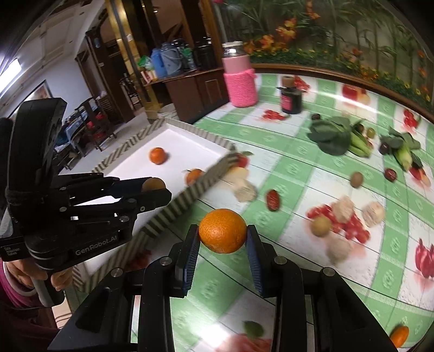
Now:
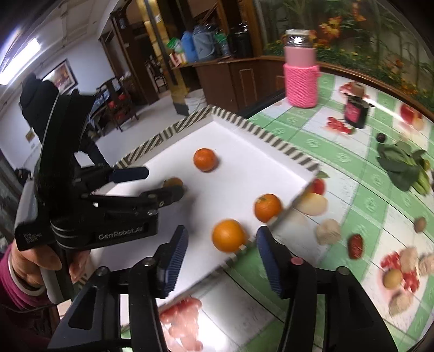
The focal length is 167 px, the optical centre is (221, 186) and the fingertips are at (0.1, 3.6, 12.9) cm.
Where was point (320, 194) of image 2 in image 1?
[243, 167]
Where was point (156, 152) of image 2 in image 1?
[125, 156]
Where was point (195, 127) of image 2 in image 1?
[154, 134]
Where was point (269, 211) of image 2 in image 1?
[191, 177]
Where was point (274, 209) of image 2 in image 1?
[195, 176]
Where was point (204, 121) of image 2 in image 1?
[160, 129]
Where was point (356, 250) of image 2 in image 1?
[271, 202]
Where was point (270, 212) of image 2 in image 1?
[191, 178]
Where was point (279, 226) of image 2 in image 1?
[206, 192]
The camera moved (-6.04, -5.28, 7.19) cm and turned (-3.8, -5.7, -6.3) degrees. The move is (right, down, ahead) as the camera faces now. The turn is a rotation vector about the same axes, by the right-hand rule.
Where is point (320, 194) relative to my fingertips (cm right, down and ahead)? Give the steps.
Same point in image 1: (243, 167)
Lens distortion: too large to triangulate
Depth by eye ≈ 18.5 cm
Right of the camera ≈ 12.6 cm
Down from the camera ≈ 1.0 cm
Offset = (right, down, depth) - fingertips = (12.6, 1.0, 18.5) - (0.1, 3.6, 12.9) = (12.5, -2.6, 5.6) cm
Between the fingers? no
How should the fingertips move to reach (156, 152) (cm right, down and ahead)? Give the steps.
Same point in image 1: (125, 156)
Lens distortion: too large to triangulate
Depth by eye ≈ 27.3 cm
Right of the camera ≈ -11.3 cm
Down from the camera ≈ -6.1 cm
Offset = (right, down, depth) - fingertips = (-11.3, -6.1, 27.3) - (0.1, 3.6, 12.9) = (-11.4, -9.7, 14.4) cm
Between the fingers? no
